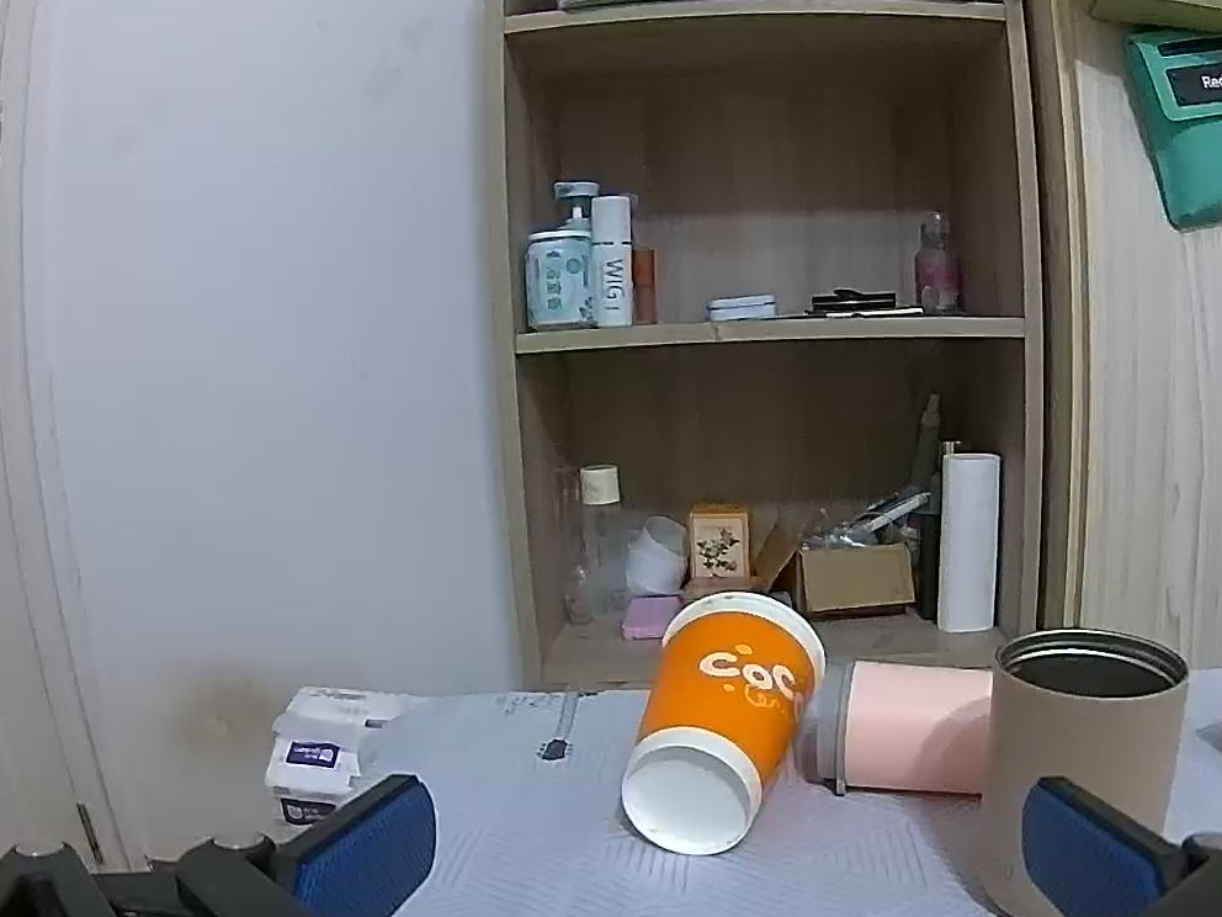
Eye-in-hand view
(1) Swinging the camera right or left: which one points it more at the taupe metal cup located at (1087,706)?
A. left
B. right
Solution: B. right
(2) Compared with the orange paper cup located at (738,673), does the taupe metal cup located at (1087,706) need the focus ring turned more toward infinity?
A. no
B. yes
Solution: A. no
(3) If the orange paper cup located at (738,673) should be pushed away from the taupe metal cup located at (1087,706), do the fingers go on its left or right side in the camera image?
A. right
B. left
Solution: A. right
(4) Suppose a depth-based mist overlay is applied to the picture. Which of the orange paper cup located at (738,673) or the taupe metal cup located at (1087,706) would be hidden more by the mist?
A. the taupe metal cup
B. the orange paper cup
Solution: B. the orange paper cup
